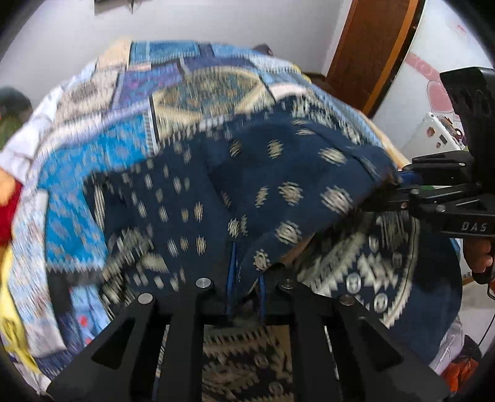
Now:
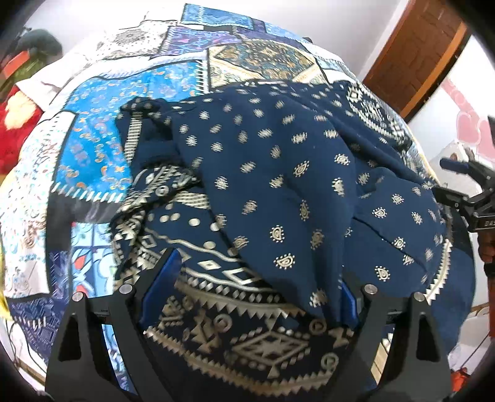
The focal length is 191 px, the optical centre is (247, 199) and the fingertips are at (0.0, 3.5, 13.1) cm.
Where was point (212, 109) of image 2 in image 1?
[154, 175]
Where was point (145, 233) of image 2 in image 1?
[127, 292]
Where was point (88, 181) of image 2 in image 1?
[72, 251]
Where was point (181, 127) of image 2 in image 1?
[132, 197]
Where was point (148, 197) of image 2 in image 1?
[120, 265]
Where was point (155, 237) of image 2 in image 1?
[134, 295]
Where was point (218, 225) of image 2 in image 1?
[179, 281]
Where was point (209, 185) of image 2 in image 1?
[162, 249]
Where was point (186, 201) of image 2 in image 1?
[149, 263]
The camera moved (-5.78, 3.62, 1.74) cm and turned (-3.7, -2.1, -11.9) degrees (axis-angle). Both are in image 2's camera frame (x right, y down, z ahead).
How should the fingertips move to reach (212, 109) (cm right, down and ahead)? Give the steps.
Match in image 1: (154, 175)
Lens distortion: too large to triangulate
Depth: about 19.9 cm
Right of the camera: about -4.0 cm
Down from the camera: about -10.2 cm
Offset = (right, down, depth) - fingertips = (-4.0, -10.2, 19.9) - (0.0, 3.5, 13.1) = (-4.0, -13.7, 6.8) cm
Between the fingers? no
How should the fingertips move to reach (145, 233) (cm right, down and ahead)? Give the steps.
Match in image 1: (127, 292)
Lens distortion: too large to triangulate
Depth: about 17.7 cm
Right of the camera: about -10.7 cm
Down from the camera: about 3.6 cm
Offset = (right, down, depth) - fingertips = (-10.7, 3.6, 17.7) - (0.0, 3.5, 13.1) = (-10.7, 0.1, 4.6) cm
Between the fingers? no
